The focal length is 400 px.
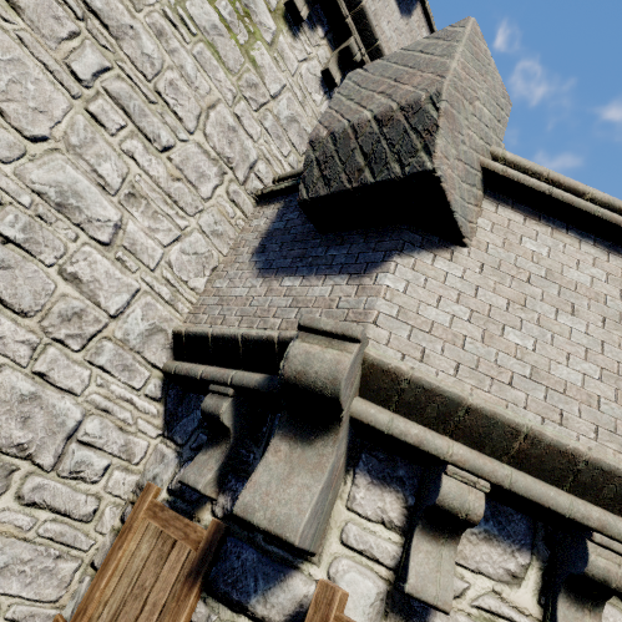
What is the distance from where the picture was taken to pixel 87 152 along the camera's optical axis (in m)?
3.58

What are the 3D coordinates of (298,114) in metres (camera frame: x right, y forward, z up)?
(-0.19, 5.80, 2.86)

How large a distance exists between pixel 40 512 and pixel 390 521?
113 inches

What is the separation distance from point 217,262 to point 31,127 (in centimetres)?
211

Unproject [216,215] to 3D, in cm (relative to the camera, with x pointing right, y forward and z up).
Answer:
(-112, 468, 113)

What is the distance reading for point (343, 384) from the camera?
259cm

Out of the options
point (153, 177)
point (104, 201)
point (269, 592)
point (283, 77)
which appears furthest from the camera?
point (283, 77)

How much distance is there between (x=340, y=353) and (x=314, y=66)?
17.2 ft

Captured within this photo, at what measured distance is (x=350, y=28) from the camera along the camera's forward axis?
6312mm

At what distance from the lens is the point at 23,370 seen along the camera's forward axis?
10.5 ft

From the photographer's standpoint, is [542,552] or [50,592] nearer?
[542,552]

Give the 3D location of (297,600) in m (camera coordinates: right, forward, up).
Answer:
(-0.09, 2.63, -1.91)

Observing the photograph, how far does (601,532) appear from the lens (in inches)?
109

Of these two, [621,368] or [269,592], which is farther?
[621,368]

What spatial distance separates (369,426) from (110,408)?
8.20 ft

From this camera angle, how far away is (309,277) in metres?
3.68

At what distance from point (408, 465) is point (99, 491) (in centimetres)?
282

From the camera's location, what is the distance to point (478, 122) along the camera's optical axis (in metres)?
3.60

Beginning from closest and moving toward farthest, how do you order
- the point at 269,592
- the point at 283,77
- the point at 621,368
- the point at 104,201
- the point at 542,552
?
the point at 269,592, the point at 542,552, the point at 621,368, the point at 104,201, the point at 283,77

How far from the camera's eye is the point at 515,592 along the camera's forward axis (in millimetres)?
2849

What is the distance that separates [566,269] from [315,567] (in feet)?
10.3

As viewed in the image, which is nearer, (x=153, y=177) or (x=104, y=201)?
(x=104, y=201)

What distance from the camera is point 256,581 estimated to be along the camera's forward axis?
8.94ft
